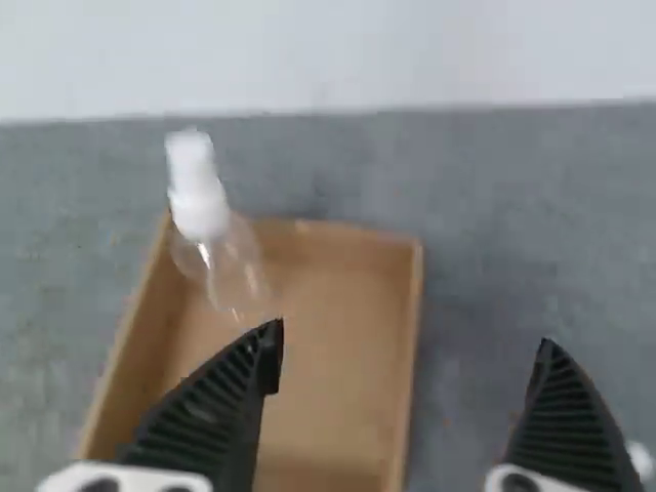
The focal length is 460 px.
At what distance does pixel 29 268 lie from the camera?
38.1 centimetres

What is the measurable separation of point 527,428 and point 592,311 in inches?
12.70

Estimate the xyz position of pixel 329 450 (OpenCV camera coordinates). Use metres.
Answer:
(-0.005, 0.139, 0.317)

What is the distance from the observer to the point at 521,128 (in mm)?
473

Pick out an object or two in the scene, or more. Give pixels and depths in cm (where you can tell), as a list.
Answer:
- box (338, 339): 35.4 cm
- bottle (210, 241)

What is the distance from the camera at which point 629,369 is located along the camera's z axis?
1.139 feet

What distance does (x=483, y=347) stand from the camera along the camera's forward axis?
0.353 m

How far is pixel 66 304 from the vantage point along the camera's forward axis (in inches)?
14.36

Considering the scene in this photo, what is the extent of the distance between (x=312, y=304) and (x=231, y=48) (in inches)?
9.16

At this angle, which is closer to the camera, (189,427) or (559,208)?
(189,427)

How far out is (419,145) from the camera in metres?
0.462

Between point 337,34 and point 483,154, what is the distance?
0.180 meters

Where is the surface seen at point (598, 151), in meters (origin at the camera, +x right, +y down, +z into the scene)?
(0.256, -0.094, 0.456)

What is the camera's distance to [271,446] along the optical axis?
0.319 metres

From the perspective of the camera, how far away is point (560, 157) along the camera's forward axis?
1.488 ft

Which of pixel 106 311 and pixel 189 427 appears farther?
pixel 106 311

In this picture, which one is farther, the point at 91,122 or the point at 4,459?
the point at 91,122

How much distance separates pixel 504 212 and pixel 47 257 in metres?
0.397
